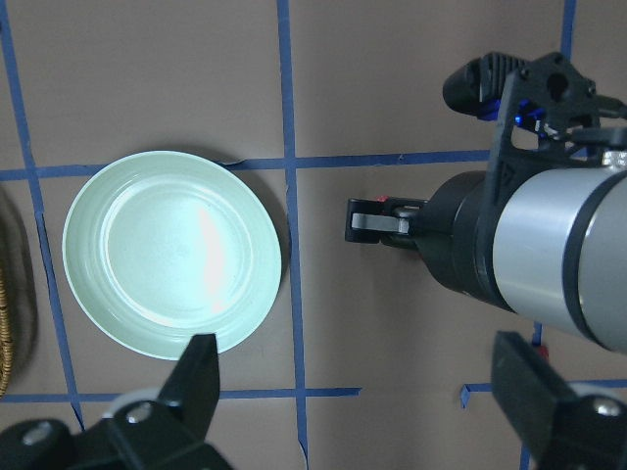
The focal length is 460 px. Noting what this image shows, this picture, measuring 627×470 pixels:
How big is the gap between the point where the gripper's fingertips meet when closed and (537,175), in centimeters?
11.6

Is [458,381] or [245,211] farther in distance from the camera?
[458,381]

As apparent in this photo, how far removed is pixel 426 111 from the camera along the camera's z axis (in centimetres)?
39.9

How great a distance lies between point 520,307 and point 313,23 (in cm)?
29.3

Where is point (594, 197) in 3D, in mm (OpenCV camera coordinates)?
(98, -13, 164)

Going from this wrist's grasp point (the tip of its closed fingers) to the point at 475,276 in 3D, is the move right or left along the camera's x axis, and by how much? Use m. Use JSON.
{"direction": "right", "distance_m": 0.061}

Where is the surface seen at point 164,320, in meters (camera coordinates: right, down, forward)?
(-0.152, 0.085, 0.444)

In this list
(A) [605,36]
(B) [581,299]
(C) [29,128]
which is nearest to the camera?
(B) [581,299]

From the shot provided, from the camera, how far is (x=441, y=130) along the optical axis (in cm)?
40.2

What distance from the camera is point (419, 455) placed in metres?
0.49

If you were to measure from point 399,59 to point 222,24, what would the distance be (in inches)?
5.95

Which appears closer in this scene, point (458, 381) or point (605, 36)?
point (605, 36)

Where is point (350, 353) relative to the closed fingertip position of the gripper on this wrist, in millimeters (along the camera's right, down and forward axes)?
(17, 82, 299)

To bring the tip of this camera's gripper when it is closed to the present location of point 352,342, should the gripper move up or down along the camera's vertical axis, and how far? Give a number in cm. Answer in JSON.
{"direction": "down", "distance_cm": 7.0}

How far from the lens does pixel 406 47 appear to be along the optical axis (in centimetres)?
38.6

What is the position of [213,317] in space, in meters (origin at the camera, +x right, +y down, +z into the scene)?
(-0.105, 0.082, 0.443)

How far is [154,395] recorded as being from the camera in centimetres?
47.2

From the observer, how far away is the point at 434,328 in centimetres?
45.0

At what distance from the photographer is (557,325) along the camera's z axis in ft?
0.61

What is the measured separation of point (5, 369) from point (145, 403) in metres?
0.43

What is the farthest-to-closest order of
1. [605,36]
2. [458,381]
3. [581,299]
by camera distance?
1. [458,381]
2. [605,36]
3. [581,299]

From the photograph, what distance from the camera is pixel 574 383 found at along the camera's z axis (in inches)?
18.17

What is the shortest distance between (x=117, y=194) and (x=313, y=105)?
19.3 cm

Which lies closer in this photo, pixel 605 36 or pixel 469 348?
pixel 605 36

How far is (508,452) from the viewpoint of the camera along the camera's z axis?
19.05 inches

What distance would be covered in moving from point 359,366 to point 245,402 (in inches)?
4.90

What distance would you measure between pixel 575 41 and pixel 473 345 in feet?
0.94
